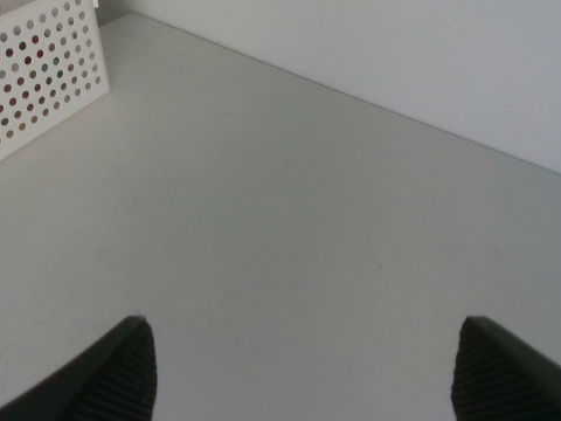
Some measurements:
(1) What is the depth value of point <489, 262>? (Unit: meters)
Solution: 0.474 meters.
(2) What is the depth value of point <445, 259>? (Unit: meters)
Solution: 0.479 meters.
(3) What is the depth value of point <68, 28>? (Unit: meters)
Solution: 0.563 meters.
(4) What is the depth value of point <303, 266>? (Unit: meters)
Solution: 0.478 meters.
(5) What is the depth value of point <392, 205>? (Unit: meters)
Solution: 0.528 meters.
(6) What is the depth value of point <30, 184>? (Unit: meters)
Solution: 0.564 meters.
